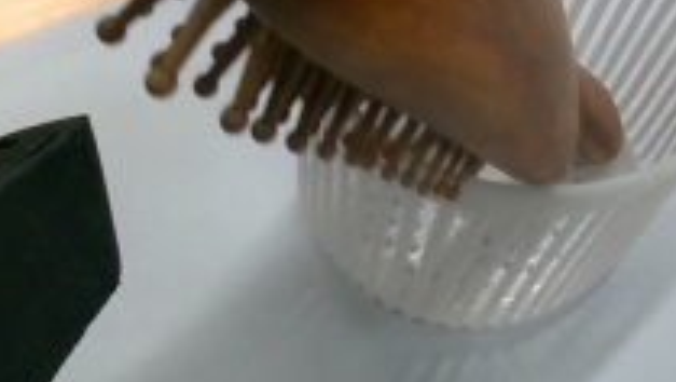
How far away from the viewer does pixel (143, 224) sit in centimeters? Round it. Tell me briefly. The camera is separated from pixel (143, 224) by 23 cm.
Find the depth of pixel (147, 134). Report lengths in centimeters. Round it. Tell me briefly. The camera is separated from pixel (147, 134) by 25 cm.
how far is it pixel (599, 322) to pixel (147, 134)
Report lengths in centimeters. Round it. Tell me briefly. Pixel (599, 322) and pixel (147, 134) sit about 17 cm from each other.
Straight-line distance, pixel (143, 224) to pixel (570, 218) in centimeters? Round it. Tell me briefly. The straight-line distance between pixel (143, 224) and pixel (570, 218) is 14 cm.
how much behind pixel (464, 267) is pixel (599, 322)
Report lengths in centimeters. Round it. Tell me briefly. The distance from the camera to pixel (599, 322) exceeds that to pixel (464, 267) by 5 cm.
Please determine how far apart pixel (464, 267) and pixel (412, 331) are. Report lengths in centimeters. Round it. Tell me briefly. Between pixel (464, 267) and pixel (412, 331), the distance is 5 cm.
I'd like to know which is nearer the camera: pixel (629, 360) or pixel (570, 218). Tell me briefly. In the depth comparison of pixel (629, 360) and pixel (570, 218), the closer one is pixel (570, 218).
Can you tell how far pixel (412, 331) is from the camera in centimeters? Round it. Tell me briefly. In camera coordinates, pixel (412, 331) has a depth of 22 cm.
